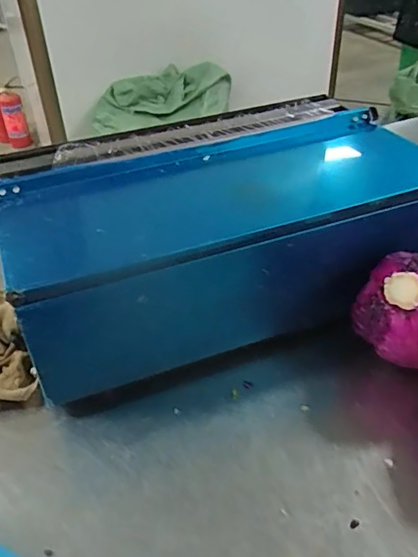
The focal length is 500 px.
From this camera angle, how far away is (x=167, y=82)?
233.4cm

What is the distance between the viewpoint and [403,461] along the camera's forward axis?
1.602ft

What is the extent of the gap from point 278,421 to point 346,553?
0.451 feet

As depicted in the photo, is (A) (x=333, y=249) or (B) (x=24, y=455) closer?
(B) (x=24, y=455)

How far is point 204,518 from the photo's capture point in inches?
17.44

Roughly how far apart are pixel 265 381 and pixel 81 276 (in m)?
0.242

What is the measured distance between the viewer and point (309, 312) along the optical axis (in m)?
0.597

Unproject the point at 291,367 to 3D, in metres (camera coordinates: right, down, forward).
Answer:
(0.095, 0.104, 0.589)

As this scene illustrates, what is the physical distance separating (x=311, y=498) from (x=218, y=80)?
216.2 centimetres

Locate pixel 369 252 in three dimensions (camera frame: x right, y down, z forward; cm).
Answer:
(18.4, -3.0, 58.5)

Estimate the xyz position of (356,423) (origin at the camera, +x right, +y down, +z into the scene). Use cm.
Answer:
(15.0, 14.9, 52.2)

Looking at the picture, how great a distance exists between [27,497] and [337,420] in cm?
31.2

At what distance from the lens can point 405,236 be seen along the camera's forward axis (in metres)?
0.591

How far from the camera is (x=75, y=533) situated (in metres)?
0.433

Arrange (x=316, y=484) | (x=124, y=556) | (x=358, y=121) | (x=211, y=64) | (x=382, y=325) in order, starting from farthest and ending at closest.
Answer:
(x=211, y=64), (x=358, y=121), (x=382, y=325), (x=316, y=484), (x=124, y=556)

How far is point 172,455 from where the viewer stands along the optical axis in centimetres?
49.3

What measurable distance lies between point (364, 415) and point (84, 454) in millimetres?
288

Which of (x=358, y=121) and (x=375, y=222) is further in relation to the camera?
(x=358, y=121)

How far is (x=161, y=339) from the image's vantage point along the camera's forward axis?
20.53 inches

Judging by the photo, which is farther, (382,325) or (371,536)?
(382,325)

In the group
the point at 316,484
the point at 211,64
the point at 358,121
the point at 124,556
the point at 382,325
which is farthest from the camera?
the point at 211,64

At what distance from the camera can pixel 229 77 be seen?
2326 mm

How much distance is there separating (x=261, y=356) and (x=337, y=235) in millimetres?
170
